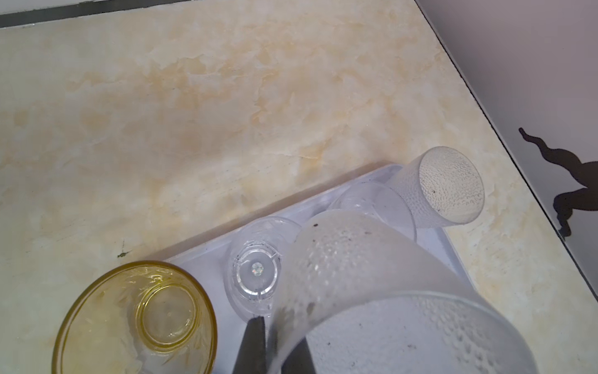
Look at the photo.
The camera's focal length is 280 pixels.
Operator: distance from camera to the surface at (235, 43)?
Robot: Approx. 38 centimeters
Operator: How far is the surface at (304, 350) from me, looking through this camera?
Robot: Approx. 8 centimeters
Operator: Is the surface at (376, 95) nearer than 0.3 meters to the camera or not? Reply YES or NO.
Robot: NO
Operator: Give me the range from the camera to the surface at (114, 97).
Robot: Approx. 31 centimeters
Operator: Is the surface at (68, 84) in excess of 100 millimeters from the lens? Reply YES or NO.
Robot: YES
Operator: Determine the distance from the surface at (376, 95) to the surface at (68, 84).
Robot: Approx. 41 centimeters
